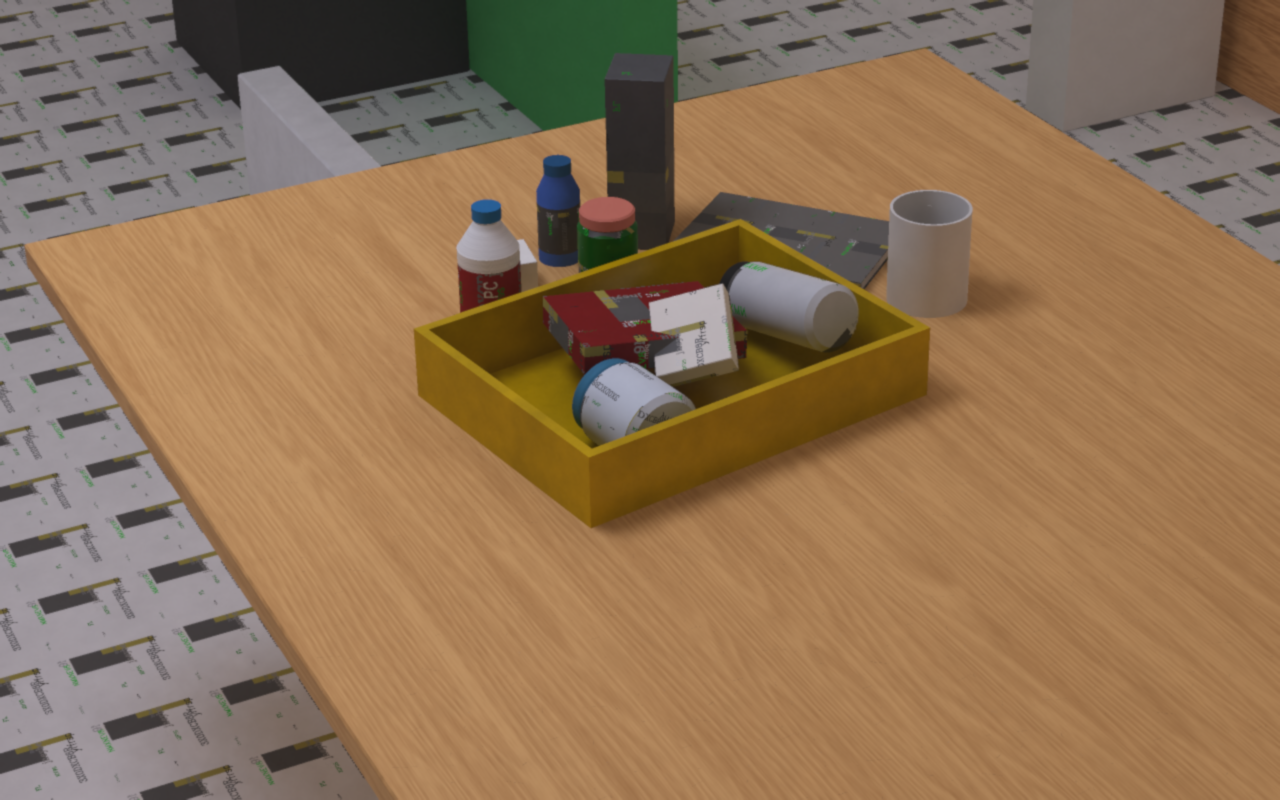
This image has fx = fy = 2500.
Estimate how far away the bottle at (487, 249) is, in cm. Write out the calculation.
Physical size ~ 10.2 cm
Endpoints: (485, 199), (491, 301)
Apparent size = sqrt((491 - 485)**2 + (301 - 199)**2) = 102 px
Distance = focal length * physical size / apparent size = 2500 * 10.2 / 102 = 250.0 cm
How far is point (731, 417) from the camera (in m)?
2.301
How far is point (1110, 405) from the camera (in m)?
2.428
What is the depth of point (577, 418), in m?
2.349
